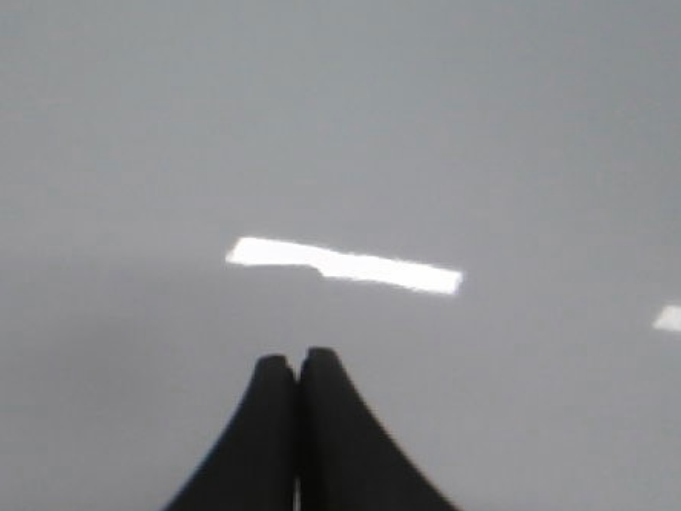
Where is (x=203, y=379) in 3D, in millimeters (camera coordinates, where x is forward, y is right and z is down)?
(201, -37, 33)

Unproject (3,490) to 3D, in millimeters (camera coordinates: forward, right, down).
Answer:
(200, -89, 62)

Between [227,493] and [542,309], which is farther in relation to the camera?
[542,309]

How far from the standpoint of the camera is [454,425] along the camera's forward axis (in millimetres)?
199

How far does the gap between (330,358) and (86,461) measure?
11.8cm

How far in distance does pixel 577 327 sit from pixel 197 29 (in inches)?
5.06

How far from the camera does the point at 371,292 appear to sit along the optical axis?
0.655 feet

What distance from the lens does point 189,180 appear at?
0.658 ft

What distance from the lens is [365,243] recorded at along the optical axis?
0.656 ft

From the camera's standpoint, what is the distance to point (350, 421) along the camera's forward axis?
9.3cm

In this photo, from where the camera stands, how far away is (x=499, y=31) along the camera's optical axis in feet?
0.661

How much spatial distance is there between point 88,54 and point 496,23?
11.2 cm

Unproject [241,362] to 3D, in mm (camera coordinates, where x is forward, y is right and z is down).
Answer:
(200, -26, 28)

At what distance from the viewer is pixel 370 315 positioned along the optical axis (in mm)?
199

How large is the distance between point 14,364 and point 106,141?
65 millimetres

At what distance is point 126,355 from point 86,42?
0.086m

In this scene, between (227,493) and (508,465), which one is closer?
(227,493)

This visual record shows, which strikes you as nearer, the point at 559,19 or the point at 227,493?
the point at 227,493

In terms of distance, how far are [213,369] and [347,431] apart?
116 mm

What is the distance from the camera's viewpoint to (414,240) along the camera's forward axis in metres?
0.200

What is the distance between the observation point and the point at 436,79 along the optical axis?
7.92 inches
